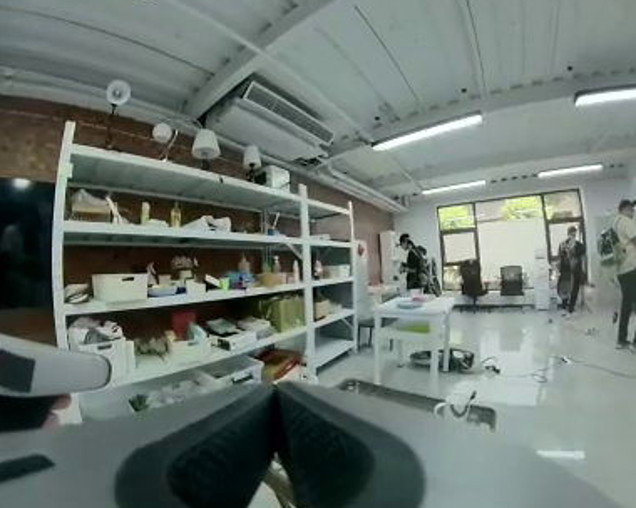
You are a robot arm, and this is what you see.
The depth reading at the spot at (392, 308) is 2.2 metres.
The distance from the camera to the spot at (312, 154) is 3.1 metres.
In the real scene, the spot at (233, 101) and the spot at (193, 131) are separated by 0.5 metres, point to point.
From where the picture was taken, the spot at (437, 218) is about 6.2 metres away.
